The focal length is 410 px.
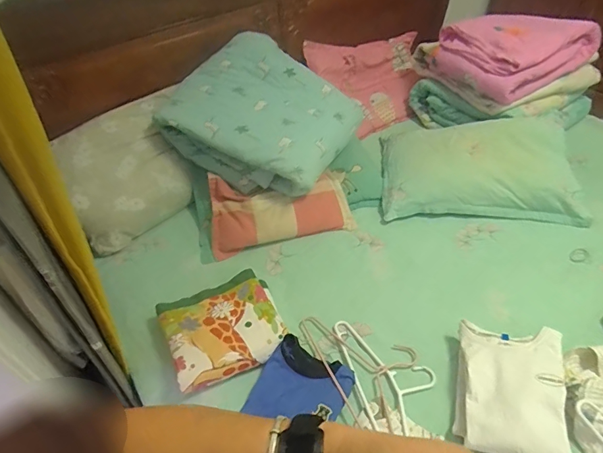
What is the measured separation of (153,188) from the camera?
1.223 metres

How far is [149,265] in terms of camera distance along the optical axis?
3.926ft

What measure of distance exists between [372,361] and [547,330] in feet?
1.247

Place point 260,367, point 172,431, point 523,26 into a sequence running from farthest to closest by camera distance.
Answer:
1. point 523,26
2. point 260,367
3. point 172,431

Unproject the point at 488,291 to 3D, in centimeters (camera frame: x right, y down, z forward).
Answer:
(48.3, 16.8, 106.5)

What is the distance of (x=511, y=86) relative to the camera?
4.373 feet

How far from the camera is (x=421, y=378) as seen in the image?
0.905 m

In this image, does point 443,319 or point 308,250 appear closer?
point 443,319

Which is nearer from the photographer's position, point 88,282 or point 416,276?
point 88,282

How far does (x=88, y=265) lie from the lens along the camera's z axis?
824mm

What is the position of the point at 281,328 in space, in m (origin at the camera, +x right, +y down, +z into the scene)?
(-0.046, 0.234, 0.941)

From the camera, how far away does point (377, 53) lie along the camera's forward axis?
1750mm

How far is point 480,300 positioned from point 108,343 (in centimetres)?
88.0

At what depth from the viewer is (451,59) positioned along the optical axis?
152.5 cm

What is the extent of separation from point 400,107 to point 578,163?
671mm

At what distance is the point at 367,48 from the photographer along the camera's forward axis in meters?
1.731

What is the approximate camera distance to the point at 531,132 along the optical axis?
1.280 meters

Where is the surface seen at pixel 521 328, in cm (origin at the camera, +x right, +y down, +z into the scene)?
(52.8, 24.4, 98.7)

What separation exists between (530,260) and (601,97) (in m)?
1.208

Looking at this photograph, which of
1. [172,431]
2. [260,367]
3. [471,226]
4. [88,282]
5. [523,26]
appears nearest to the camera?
[172,431]

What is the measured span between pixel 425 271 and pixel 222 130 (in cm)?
70.0

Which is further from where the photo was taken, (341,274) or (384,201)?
(384,201)

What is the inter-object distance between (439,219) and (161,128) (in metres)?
0.852
